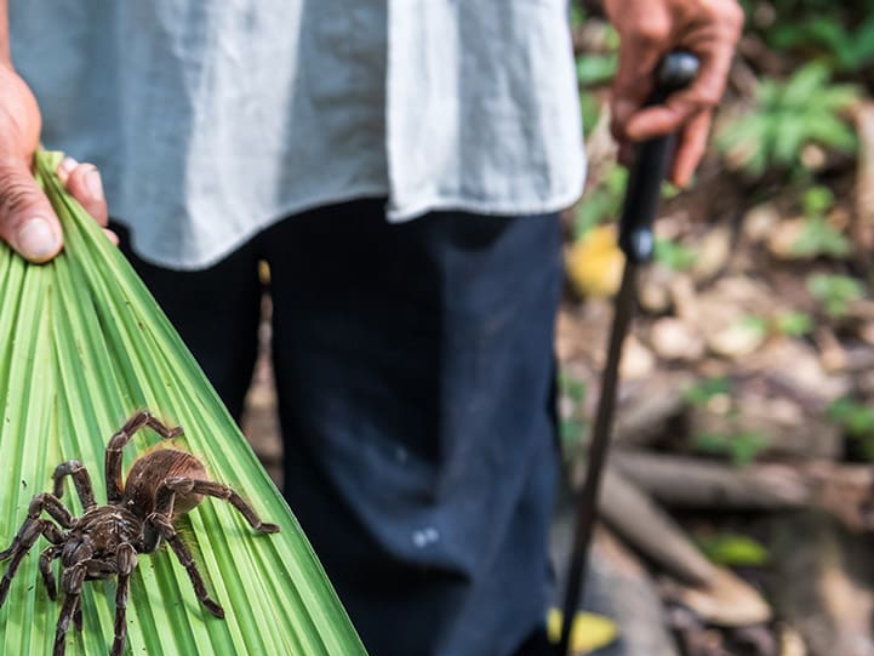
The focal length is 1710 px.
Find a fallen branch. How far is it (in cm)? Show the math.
Position in the image: (713, 483)
Opposite edges: (611, 463), (812, 495)
Apparent size = √((812 - 611)² + (495 - 463)²) = 204 px
True size ≈ 34.9 cm
Depth = focal length × true size / apparent size = 1710 × 34.9 / 204 = 292.5 cm
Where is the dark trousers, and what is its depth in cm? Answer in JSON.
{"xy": [412, 444], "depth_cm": 205.1}
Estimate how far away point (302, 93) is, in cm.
189.2
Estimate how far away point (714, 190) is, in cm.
363.6
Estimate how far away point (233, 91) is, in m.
1.839
